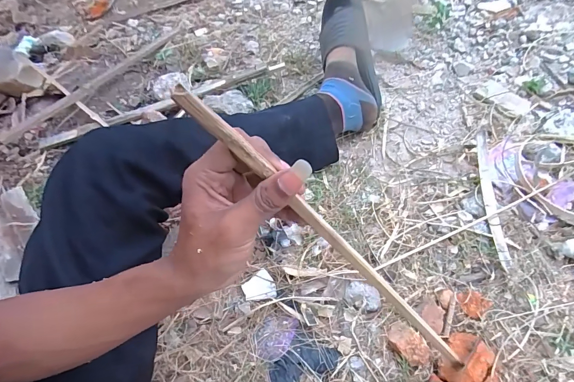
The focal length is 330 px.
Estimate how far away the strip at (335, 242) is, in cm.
28.3
